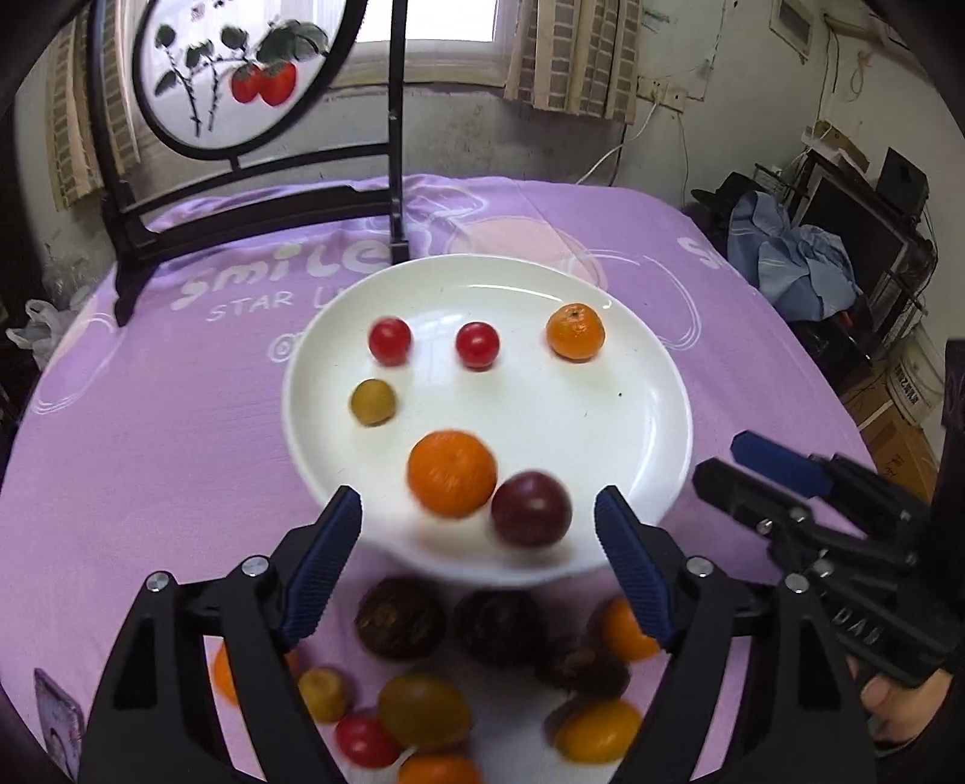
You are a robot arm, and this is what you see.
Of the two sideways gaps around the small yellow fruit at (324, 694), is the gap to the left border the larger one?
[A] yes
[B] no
B
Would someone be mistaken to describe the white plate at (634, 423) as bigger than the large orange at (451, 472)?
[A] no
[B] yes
A
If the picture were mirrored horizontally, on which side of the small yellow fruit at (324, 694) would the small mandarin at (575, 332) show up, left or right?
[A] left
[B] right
A
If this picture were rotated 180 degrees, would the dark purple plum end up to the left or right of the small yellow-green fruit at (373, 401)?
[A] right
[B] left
B
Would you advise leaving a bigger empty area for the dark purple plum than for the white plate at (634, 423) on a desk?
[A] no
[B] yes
A
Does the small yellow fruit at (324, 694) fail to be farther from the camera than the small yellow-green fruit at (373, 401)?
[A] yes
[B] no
A
